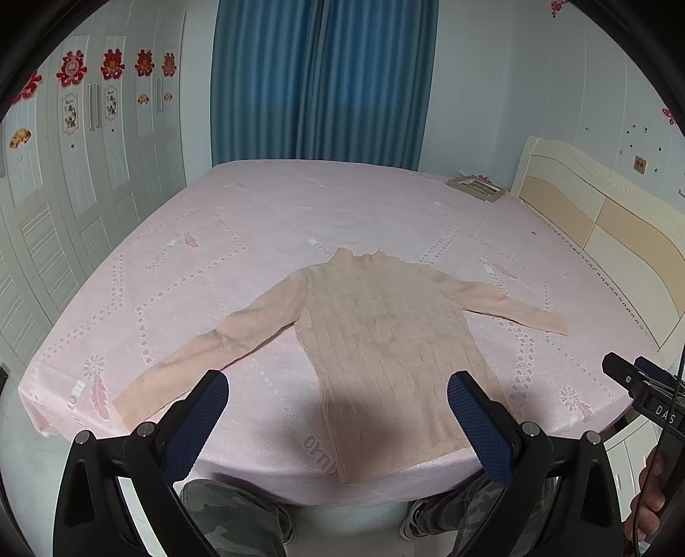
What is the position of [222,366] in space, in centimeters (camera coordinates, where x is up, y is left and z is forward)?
(-11.6, 19.6, 40.7)

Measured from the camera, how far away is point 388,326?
1.657 ft

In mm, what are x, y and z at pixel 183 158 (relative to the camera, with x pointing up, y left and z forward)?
(1372, 1525, 2018)

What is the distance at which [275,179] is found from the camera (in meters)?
1.190

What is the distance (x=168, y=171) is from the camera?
1836 millimetres

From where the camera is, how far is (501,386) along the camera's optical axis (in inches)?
16.21

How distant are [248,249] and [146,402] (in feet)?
1.593

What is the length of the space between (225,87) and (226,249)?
6.494 feet

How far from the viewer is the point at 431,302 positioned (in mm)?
577

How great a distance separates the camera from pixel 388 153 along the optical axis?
6.745ft

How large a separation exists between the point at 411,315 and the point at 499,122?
2.518 meters

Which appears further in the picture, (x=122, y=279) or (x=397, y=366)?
(x=122, y=279)

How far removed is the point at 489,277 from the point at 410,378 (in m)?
0.483

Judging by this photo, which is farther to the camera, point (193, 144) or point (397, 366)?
point (193, 144)

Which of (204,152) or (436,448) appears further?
(204,152)

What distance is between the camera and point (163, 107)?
4.666ft

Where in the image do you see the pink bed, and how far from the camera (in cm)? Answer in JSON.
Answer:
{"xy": [300, 206], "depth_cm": 94.6}

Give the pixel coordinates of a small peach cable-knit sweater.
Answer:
[368,343]

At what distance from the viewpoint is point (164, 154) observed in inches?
66.54
